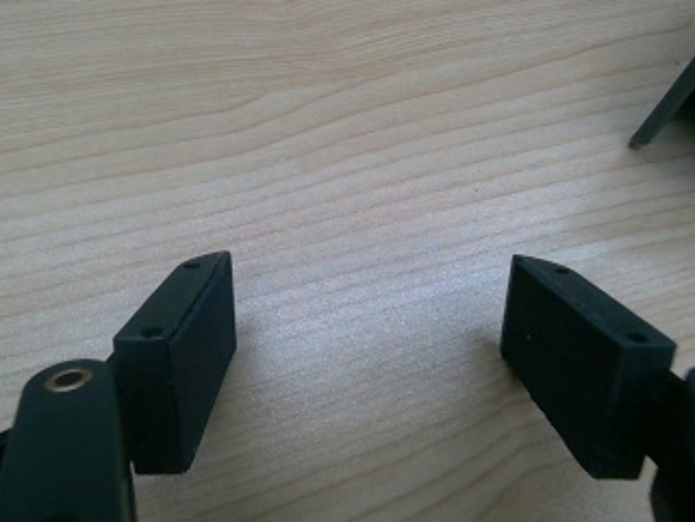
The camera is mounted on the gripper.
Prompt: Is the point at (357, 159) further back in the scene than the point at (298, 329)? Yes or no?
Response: yes

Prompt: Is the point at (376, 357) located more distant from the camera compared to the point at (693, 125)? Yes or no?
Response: no

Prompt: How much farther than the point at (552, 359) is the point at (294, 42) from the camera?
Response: 8.1 cm

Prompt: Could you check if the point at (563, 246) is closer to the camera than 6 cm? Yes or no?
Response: no

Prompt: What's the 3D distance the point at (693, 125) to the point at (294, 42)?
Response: 13.2 cm

